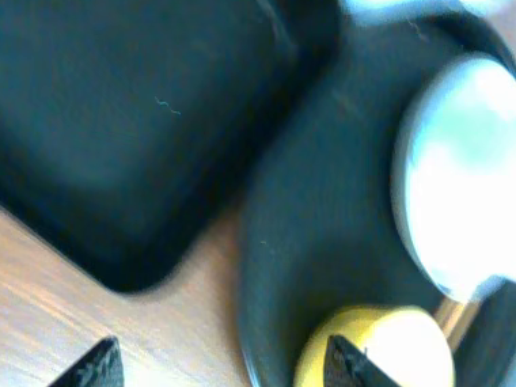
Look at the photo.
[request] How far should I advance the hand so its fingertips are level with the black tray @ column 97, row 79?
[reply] 137 mm ahead.
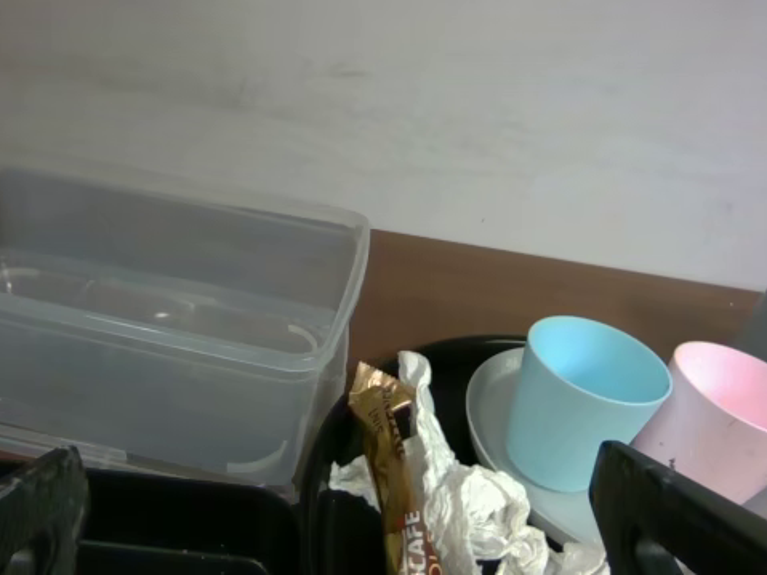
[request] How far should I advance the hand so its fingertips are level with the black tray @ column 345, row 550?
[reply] 105 mm ahead.
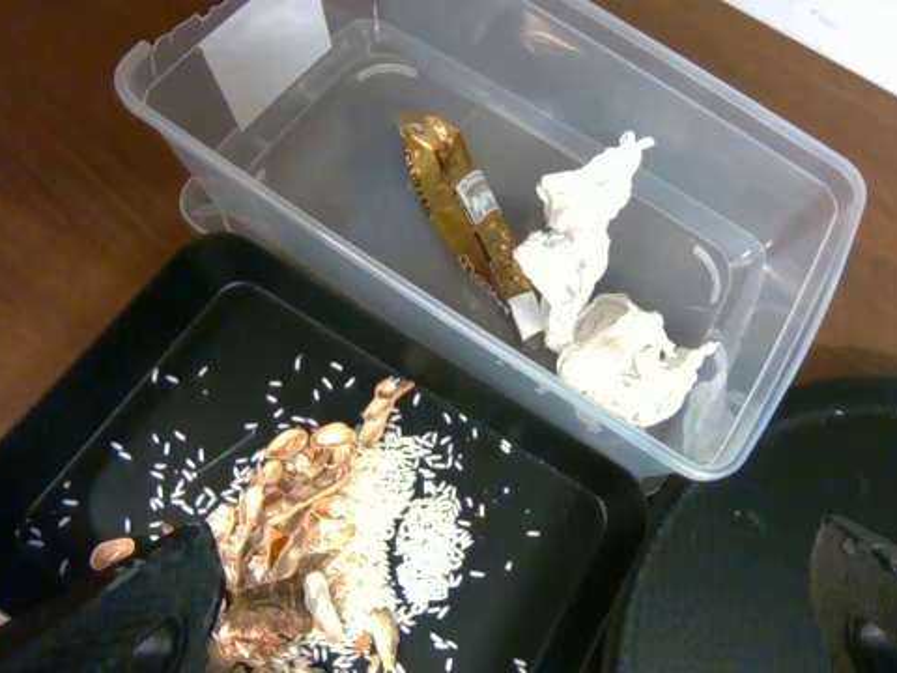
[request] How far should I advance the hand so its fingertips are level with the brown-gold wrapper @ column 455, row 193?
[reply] 287 mm ahead.
